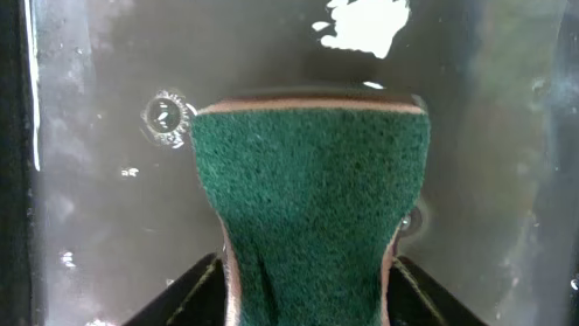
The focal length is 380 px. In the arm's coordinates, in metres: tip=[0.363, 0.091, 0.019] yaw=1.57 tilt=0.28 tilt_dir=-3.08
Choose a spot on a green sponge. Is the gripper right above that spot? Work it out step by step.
Green sponge: pixel (312, 161)
Spot straight below the gripper: (304, 275)
Error right in the image ≈ 0.002 m
Error up in the image ≈ 0.030 m
Image right, in the arm's axes = (cos(yaw), sin(yaw)) = (cos(1.57), sin(1.57)) = (0.001, 1.000)
Image up, in the arm's axes = (-sin(yaw), cos(yaw)) = (-1.000, 0.001)
Move = error right · image right + error up · image up = 0.002 · (0.001, 1.000) + 0.030 · (-1.000, 0.001) = (-0.030, 0.002) m
Goal = tip + move = (0.363, 0.091) + (-0.030, 0.002) = (0.333, 0.093) m
Length of the move = √((-0.030)² + 0.002²) = 0.030 m
Lined up (within 0.02 m)? 0.030 ≥ 0.02, so no
